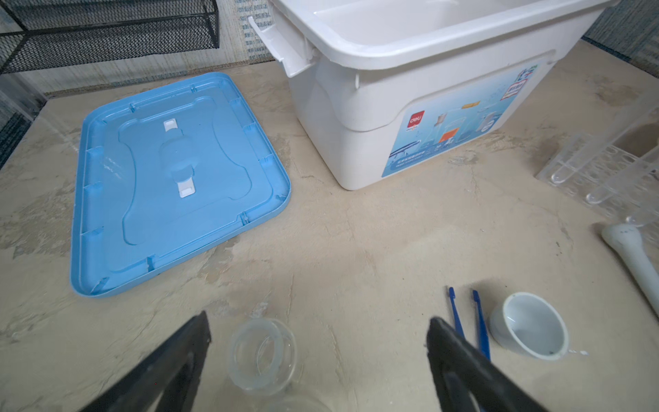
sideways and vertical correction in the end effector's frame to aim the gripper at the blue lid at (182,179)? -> 18 centimetres to the left; 3 centimetres down
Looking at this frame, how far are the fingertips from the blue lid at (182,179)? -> 29 centimetres
